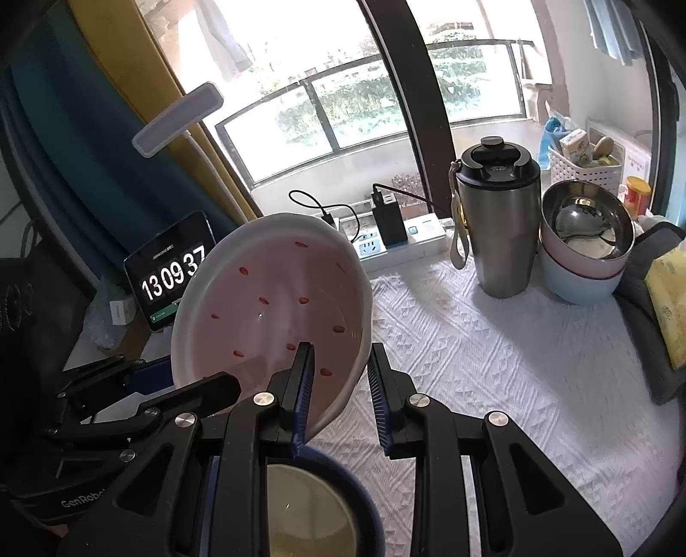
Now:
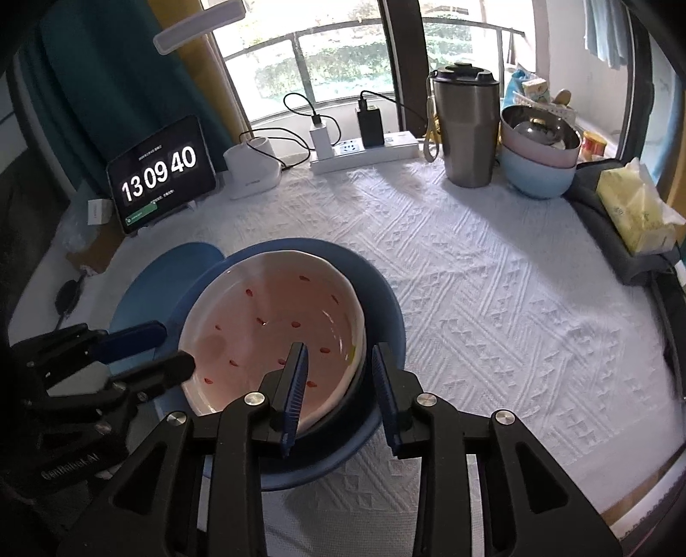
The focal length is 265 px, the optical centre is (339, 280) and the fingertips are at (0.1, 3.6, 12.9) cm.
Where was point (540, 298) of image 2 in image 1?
[560, 452]
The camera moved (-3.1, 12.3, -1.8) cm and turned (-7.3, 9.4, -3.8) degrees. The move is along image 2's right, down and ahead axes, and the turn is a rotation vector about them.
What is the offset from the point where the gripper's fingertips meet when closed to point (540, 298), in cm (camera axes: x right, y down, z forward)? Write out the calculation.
In image 1: (560, 452)
Lens distortion: too large to triangulate
Depth ≈ 19.2 cm
Right of the camera ≈ 18.6 cm
Down from the camera ≈ 1.7 cm
From the fingertips = (right, down, depth) − fingertips = (18.6, 1.7, 19.2) − (0.1, 3.6, 12.9) = (18.5, -1.9, 6.3) cm
Between the fingers? no
